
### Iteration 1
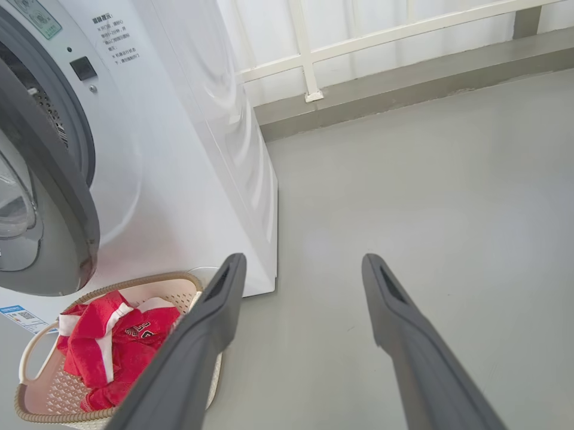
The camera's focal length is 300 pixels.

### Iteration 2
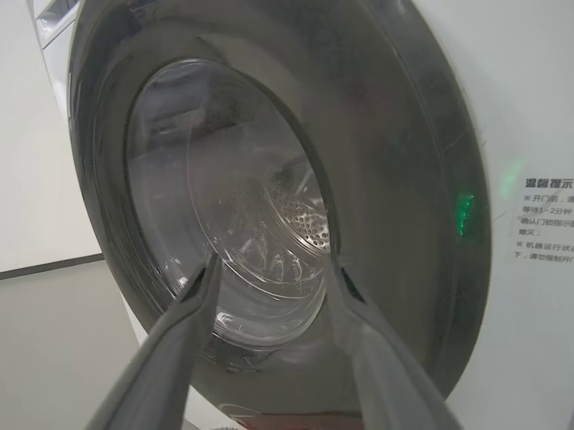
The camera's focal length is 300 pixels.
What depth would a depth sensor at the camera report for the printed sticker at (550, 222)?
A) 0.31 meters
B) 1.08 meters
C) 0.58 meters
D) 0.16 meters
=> D
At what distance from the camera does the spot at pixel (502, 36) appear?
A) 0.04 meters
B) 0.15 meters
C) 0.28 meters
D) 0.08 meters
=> B
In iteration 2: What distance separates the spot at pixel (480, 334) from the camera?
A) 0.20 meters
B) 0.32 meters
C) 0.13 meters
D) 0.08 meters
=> A
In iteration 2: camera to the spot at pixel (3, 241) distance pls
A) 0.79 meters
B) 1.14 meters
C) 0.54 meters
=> B
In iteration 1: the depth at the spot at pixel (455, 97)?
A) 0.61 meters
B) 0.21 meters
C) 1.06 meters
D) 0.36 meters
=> C
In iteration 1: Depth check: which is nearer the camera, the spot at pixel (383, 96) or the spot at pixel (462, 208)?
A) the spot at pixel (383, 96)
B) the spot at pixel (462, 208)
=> B
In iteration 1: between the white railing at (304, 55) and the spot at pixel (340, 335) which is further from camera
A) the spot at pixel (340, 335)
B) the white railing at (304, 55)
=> B
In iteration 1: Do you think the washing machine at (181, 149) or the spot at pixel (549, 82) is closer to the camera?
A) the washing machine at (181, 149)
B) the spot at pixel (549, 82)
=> A
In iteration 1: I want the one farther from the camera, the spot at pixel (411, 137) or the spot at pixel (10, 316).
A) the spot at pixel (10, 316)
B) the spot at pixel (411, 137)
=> B
